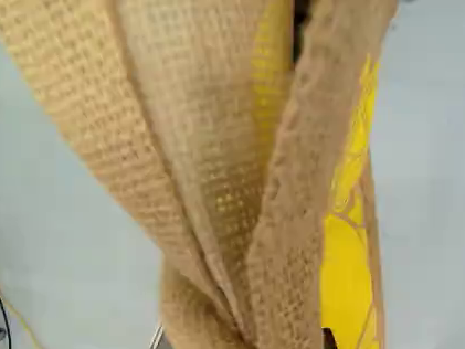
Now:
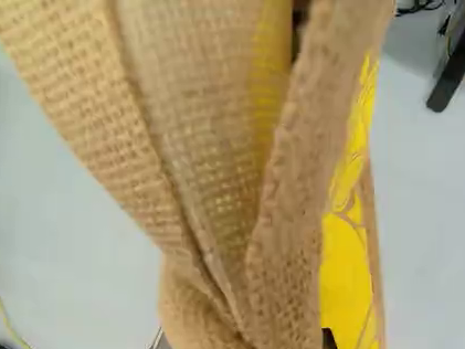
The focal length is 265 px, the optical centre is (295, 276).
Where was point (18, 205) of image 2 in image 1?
[21, 222]
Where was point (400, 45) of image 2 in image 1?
out of view
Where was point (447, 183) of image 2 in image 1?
[444, 75]
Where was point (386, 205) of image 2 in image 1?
[382, 118]
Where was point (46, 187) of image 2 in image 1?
[43, 195]
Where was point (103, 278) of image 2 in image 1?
[116, 276]
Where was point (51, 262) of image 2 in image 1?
[64, 271]
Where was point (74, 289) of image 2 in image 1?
[92, 294]
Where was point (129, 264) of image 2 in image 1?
[137, 254]
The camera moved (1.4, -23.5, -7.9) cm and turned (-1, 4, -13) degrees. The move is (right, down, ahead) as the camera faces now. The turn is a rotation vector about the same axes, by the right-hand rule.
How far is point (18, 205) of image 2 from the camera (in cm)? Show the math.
Same point in image 1: (21, 222)
Lens distortion: too large to triangulate
Estimated depth ≈ 118.4 cm
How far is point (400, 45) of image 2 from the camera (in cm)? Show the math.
Same point in image 1: out of view, so can't triangulate
Estimated depth ≈ 87.9 cm
